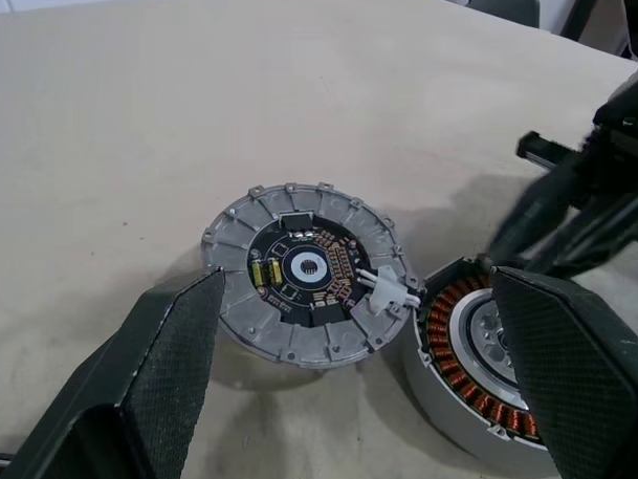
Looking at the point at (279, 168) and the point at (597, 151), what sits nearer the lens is the point at (597, 151).
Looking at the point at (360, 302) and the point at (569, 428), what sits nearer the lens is the point at (569, 428).
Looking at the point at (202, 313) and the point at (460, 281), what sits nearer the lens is the point at (202, 313).
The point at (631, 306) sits 18.9 cm from the camera.
